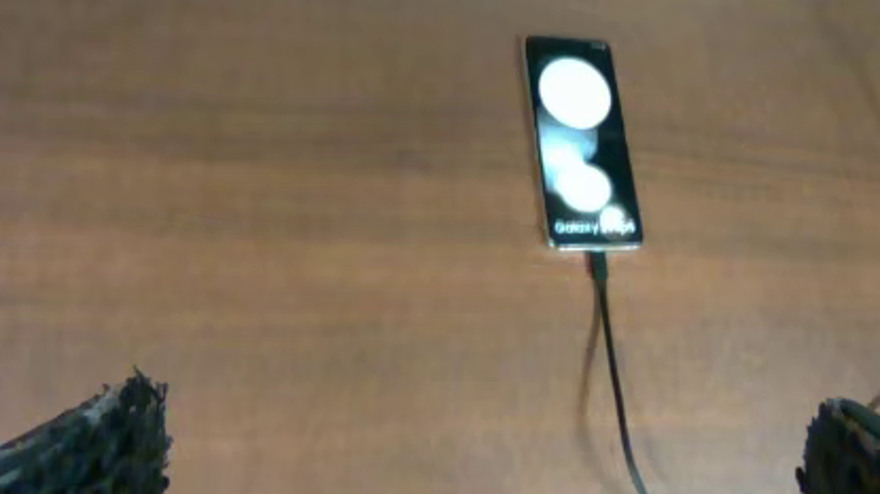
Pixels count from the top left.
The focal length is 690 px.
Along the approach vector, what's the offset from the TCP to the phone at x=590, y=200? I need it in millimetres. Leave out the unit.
354

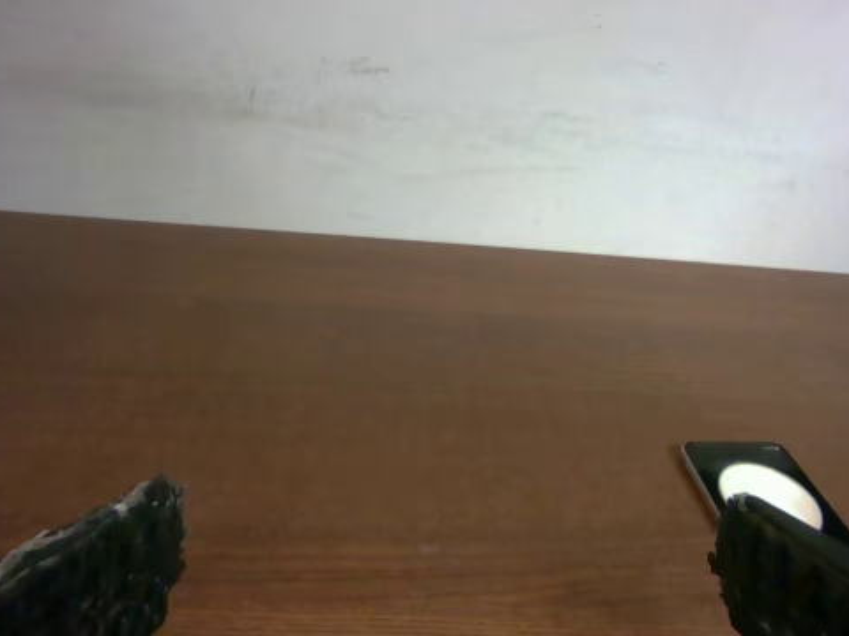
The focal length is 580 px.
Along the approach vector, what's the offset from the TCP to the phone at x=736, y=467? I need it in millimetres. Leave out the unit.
208

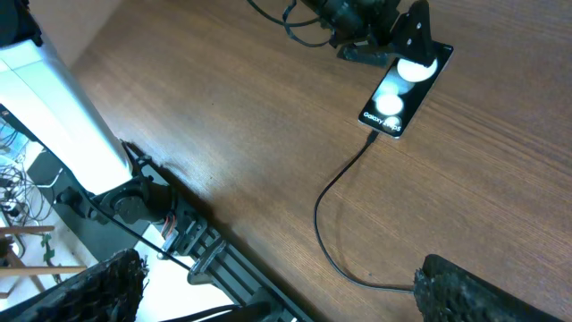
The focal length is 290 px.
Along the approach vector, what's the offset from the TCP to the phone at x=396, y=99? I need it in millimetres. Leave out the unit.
363

